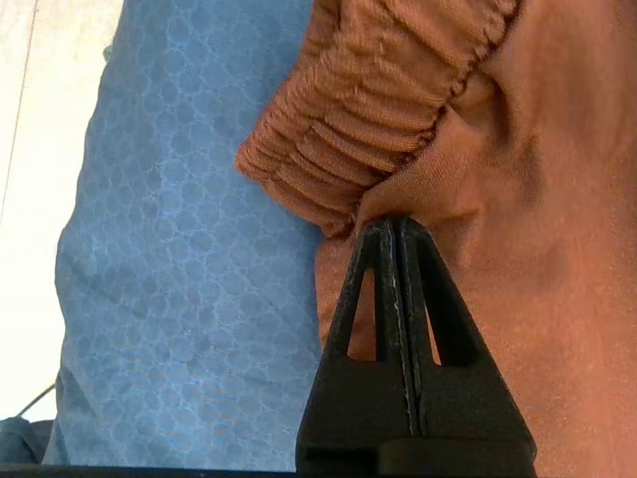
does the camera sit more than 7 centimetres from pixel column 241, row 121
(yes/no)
Yes
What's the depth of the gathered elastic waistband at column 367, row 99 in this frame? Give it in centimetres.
10.8 centimetres
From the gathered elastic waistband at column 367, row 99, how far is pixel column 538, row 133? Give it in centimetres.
5.2 centimetres
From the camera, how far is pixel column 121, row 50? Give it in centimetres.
14.9 centimetres
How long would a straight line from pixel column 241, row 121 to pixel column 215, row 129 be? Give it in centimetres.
0.8 centimetres
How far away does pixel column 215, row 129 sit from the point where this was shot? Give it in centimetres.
13.3 centimetres
